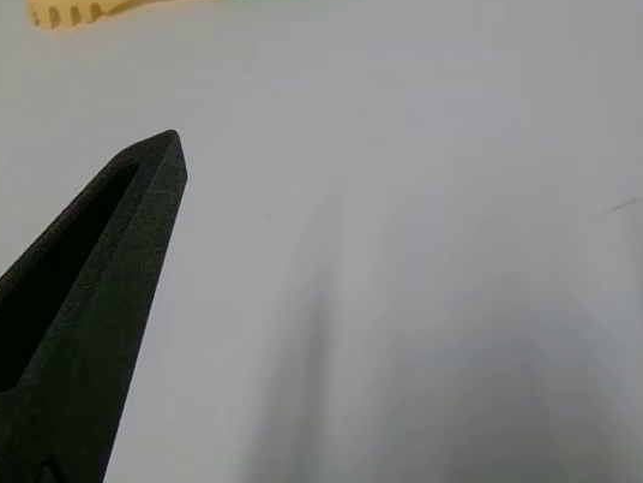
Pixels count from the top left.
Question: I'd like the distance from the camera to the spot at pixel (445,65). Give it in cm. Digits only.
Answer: 32.3

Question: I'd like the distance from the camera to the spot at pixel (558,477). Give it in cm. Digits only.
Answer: 17.3

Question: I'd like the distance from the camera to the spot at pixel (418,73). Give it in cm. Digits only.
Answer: 32.1

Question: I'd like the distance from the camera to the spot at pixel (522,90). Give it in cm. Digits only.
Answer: 30.1

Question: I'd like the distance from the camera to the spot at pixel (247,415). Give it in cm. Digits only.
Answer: 20.0

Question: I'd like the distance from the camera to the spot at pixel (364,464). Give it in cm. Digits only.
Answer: 18.4

